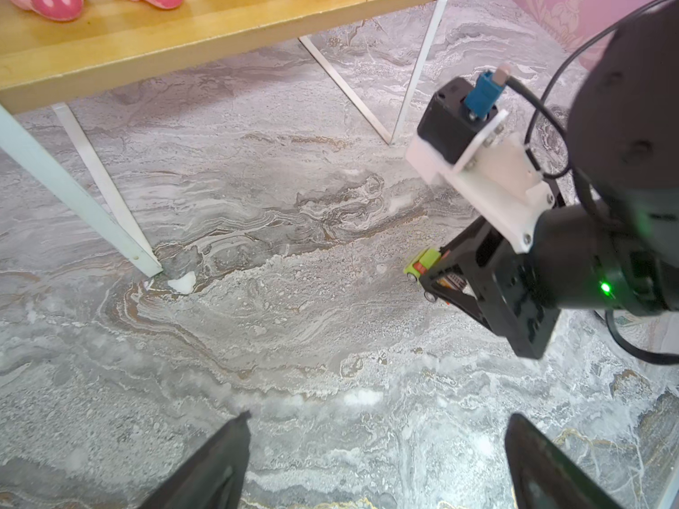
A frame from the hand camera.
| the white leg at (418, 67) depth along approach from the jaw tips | 278 mm |
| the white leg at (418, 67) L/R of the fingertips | Right |
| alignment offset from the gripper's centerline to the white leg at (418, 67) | Right: 40 mm; up: 110 mm |
